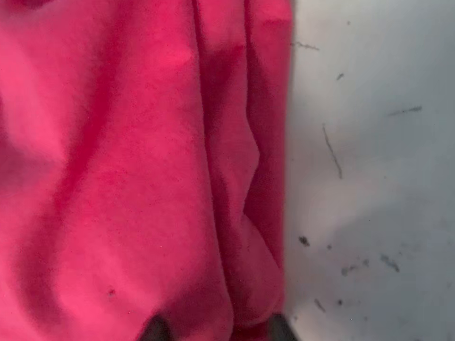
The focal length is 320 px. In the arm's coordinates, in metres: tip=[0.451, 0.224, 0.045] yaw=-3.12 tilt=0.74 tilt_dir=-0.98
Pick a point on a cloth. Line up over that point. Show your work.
Cloth: pixel (87, 50)
Going straight down, the gripper lands at: (208, 329)
Error right in the image ≈ -0.033 m
Error up in the image ≈ 0.081 m
Image right, in the arm's axes = (cos(yaw), sin(yaw)) = (cos(-3.12), sin(-3.12)) = (-1.000, -0.022)
Image up, in the arm's axes = (-sin(yaw), cos(yaw)) = (0.022, -1.000)
Move = error right × image right + error up × image up = -0.033 × (-1.000, -0.022) + 0.081 × (0.022, -1.000) = (0.035, -0.080) m
Target = tip + move = (0.451, 0.224) + (0.035, -0.080) = (0.486, 0.144) m
Length of the move = √(0.035² + (-0.080)²) = 0.087 m
Lined up before the move (within 0.02 m)? 0.087 ≥ 0.02, so no
